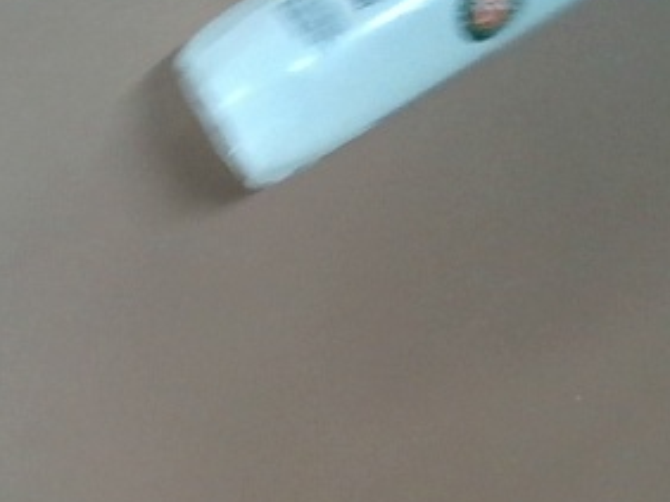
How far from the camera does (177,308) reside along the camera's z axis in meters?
0.459

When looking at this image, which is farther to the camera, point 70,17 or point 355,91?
point 70,17

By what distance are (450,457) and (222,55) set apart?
0.879 ft

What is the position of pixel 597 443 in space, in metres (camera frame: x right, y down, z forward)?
(0.153, 0.114, 0.552)

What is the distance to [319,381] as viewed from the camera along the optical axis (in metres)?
0.490

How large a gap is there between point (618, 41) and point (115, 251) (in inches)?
10.85

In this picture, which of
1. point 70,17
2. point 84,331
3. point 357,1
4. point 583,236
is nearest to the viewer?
point 357,1

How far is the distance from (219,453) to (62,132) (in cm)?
18.5

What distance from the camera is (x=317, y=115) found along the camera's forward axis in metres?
0.387

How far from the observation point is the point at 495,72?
1.585 feet

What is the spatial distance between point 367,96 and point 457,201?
0.118 m

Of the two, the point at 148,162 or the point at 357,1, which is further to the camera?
the point at 148,162

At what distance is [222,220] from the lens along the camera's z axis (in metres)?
0.457

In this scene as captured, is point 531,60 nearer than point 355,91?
No

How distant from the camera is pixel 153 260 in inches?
17.71

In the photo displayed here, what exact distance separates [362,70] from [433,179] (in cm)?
11.4

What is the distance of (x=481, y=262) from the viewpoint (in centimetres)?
50.3

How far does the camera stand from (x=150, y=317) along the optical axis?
45.5 cm

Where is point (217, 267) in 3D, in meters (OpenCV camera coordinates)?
(-0.060, 0.009, 0.461)

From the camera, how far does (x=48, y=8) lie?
1.353 feet

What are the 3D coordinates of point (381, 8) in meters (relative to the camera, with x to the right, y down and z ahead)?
(0.017, -0.095, 0.383)

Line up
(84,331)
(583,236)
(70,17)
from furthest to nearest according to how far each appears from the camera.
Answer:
(583,236) → (84,331) → (70,17)

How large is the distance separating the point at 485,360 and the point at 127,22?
0.259 meters
